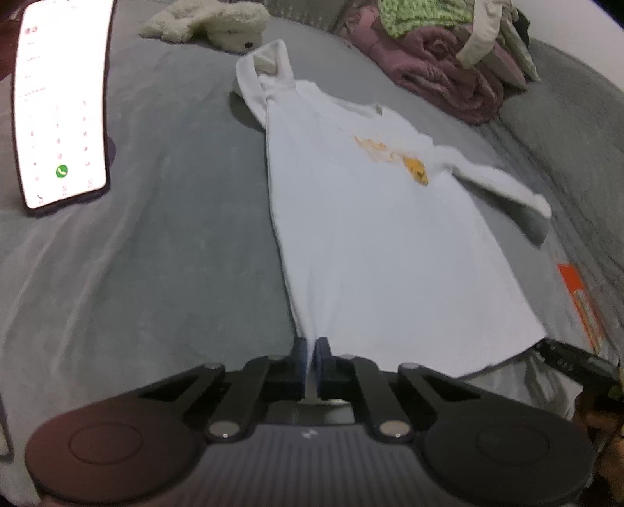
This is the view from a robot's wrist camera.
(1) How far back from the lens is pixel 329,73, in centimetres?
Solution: ~55.1 centimetres.
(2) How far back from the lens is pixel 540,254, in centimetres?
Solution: ~49.2 centimetres.
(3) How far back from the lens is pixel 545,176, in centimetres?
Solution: ~71.5 centimetres.
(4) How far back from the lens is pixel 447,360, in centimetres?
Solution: ~20.1 centimetres.
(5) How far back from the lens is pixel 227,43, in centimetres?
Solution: ~41.3 centimetres.
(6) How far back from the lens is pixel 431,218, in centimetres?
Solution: ~31.2 centimetres.
